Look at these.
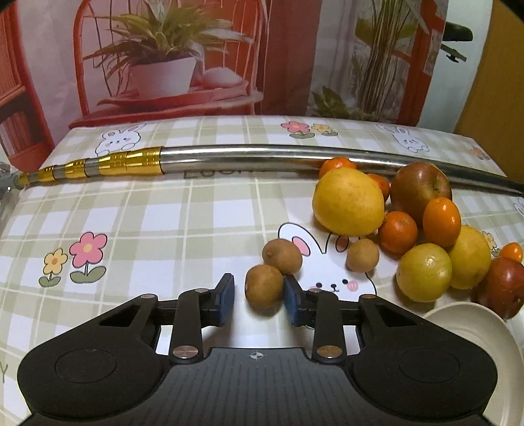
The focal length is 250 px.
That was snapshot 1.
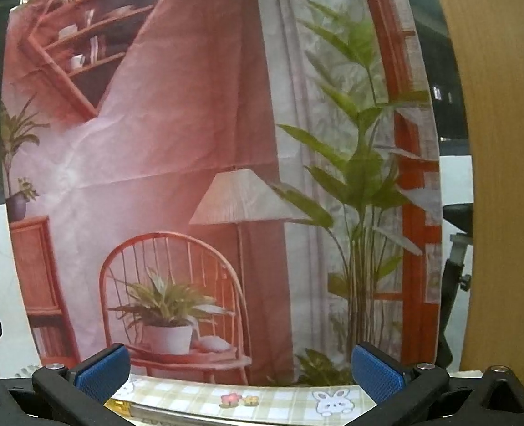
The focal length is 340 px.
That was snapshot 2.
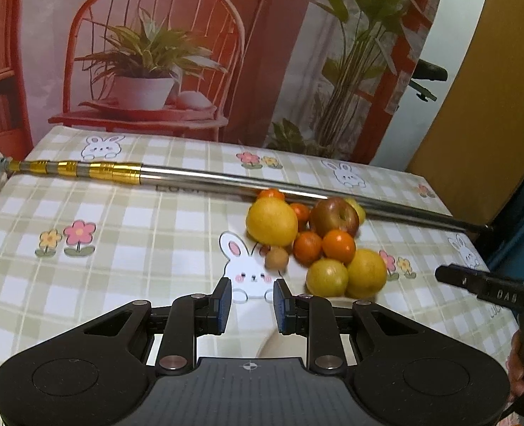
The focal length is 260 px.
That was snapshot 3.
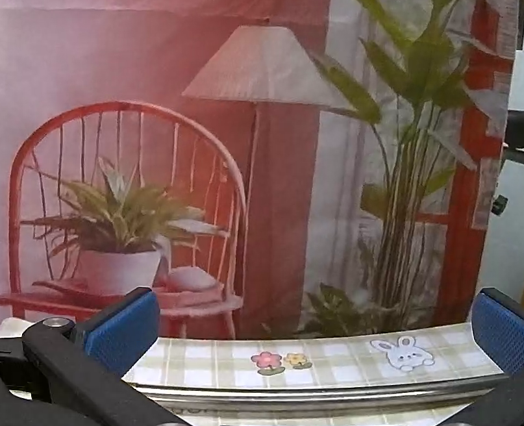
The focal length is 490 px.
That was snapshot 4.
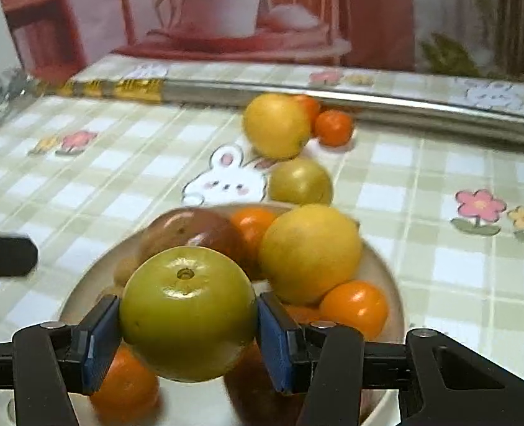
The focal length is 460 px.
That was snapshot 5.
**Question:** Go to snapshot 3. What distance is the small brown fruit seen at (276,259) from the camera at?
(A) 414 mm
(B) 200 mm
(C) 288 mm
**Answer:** C

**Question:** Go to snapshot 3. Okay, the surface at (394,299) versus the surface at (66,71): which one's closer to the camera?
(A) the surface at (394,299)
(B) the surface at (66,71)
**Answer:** A

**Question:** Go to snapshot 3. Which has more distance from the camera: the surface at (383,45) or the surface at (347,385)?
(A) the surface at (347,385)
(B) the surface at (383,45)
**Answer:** B

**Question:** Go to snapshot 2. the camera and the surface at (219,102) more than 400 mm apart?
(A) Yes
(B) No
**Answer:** A

